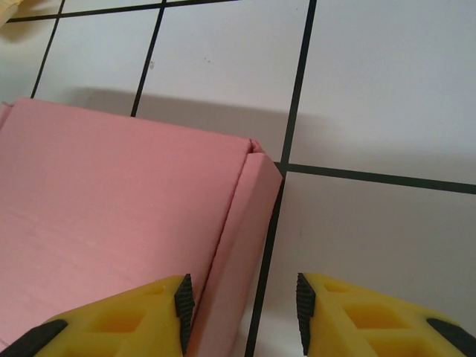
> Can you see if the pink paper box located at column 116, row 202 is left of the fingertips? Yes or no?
yes
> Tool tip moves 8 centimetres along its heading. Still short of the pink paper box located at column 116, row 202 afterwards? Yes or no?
no
